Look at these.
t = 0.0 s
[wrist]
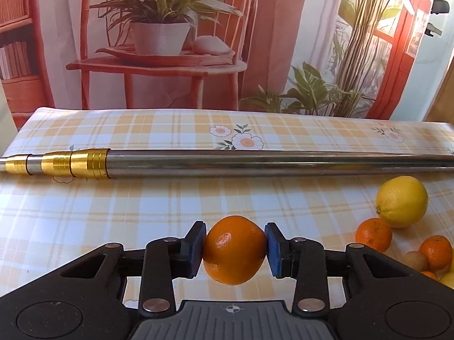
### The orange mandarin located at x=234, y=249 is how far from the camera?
About 12.2 centimetres.

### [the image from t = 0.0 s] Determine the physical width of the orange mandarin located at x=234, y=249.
About 3.2 centimetres.

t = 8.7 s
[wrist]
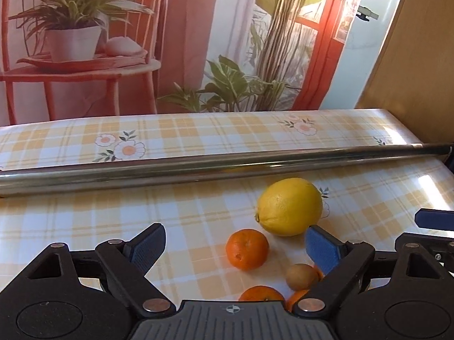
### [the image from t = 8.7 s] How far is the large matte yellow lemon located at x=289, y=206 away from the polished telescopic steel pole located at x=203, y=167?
About 9.7 centimetres.

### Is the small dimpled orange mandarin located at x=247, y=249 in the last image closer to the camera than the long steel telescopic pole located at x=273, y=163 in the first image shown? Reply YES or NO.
YES.

